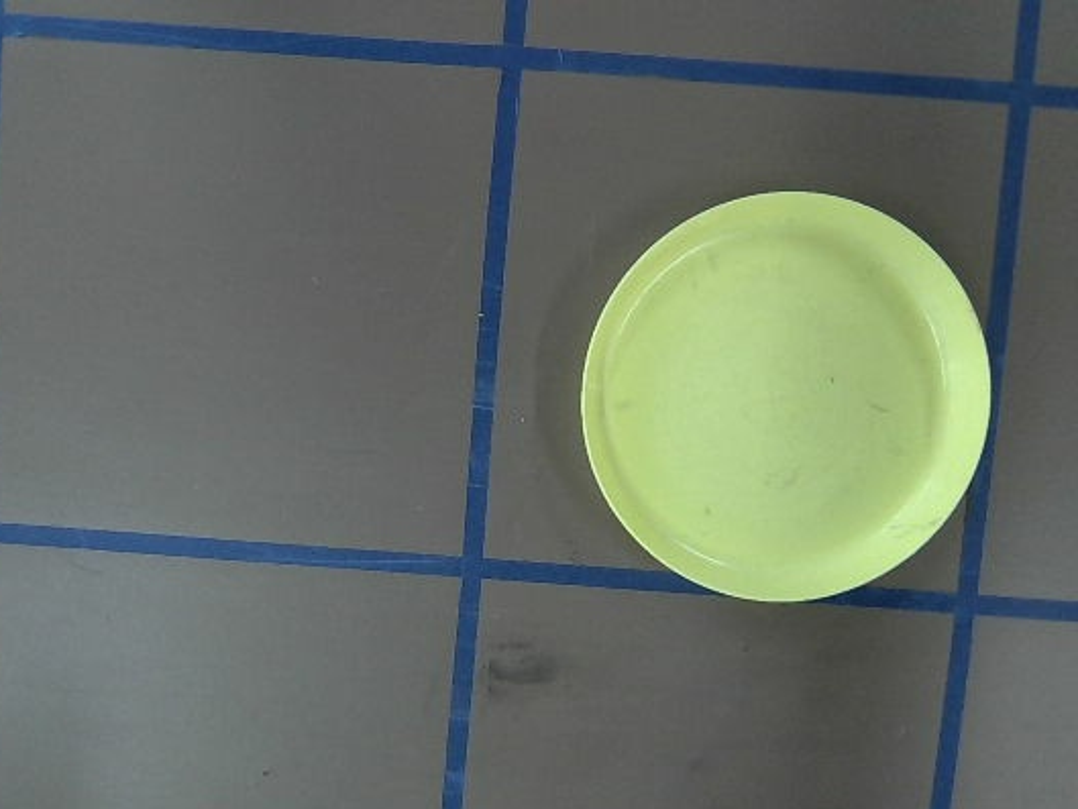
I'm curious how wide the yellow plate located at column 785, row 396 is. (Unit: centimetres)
About 18.7 cm across.

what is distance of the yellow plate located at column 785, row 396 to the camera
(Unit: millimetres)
Roughly 442 mm.

